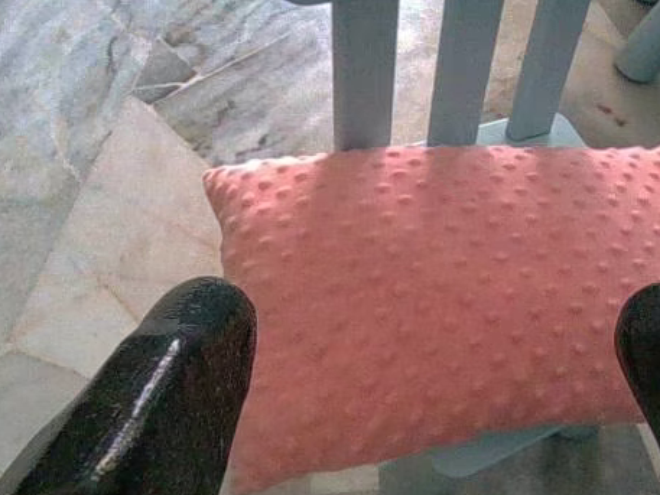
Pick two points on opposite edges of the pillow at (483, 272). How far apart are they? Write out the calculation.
Physical size ≈ 21.0 cm
Edge pixels: (461, 149), (512, 428)
Size in the image = √((512 − 461)² + (428 − 149)²) = 284 px
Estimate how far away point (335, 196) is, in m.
0.41
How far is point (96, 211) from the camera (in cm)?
78.2
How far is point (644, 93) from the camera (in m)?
1.06
